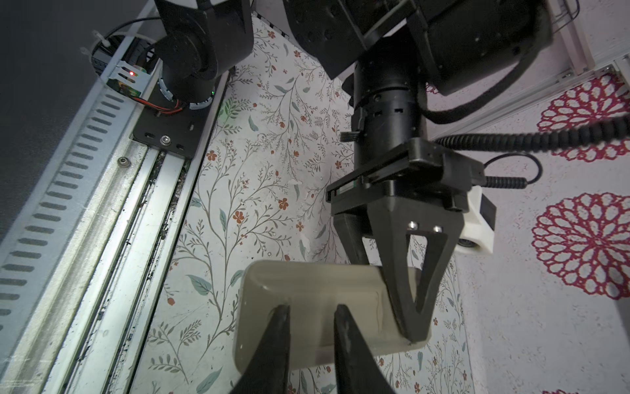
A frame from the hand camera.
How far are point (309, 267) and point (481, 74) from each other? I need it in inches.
Roughly 6.4in.
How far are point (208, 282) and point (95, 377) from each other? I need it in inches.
Roughly 4.5in.
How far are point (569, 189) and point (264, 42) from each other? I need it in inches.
Roughly 30.5in.
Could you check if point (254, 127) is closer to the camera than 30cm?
No
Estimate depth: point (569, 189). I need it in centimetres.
I'd say 53.2cm.
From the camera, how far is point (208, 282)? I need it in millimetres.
277mm or so.
